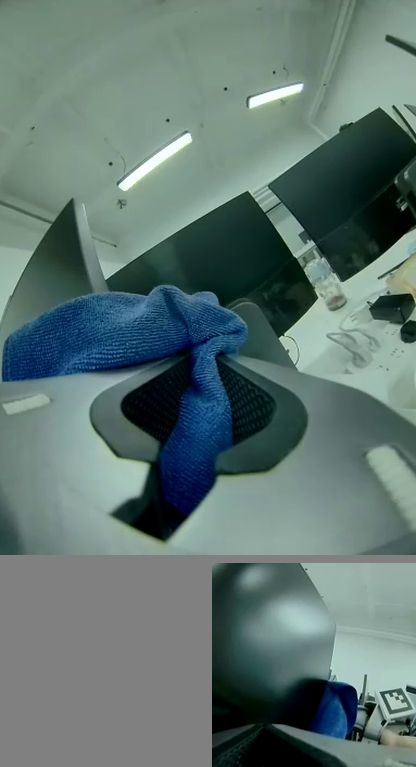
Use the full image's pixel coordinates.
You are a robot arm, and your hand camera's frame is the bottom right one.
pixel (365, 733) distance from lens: 22 centimetres
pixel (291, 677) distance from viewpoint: 16 centimetres
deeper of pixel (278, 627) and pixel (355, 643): pixel (355, 643)
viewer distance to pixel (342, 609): 384 centimetres
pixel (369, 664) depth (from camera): 369 centimetres
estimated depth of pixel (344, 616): 418 centimetres
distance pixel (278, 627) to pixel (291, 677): 6 centimetres
